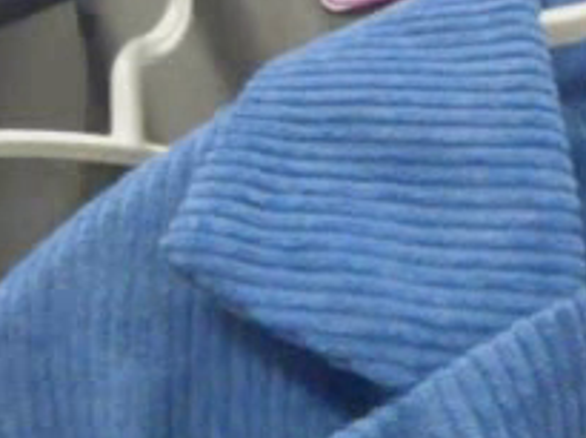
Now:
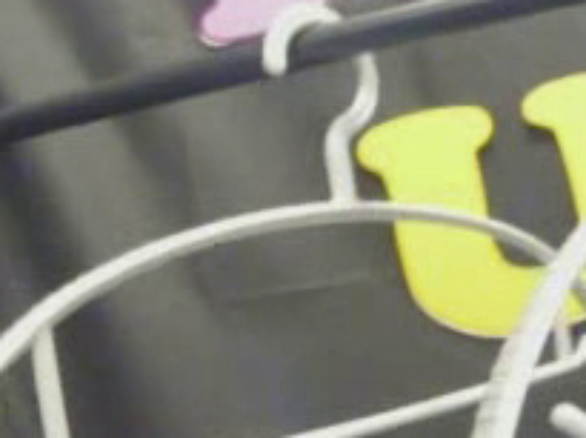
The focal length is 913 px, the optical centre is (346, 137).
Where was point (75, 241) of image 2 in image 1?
hidden
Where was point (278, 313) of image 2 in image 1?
hidden
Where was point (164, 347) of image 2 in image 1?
hidden
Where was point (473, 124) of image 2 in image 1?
out of view
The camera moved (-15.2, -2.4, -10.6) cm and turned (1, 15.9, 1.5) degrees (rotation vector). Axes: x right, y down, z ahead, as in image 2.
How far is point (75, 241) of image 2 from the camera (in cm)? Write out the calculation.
In image 1: hidden, so can't triangulate
Depth by eye ~ 108.4 cm
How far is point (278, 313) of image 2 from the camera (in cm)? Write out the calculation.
In image 1: hidden, so can't triangulate
Depth by eye ~ 99.4 cm
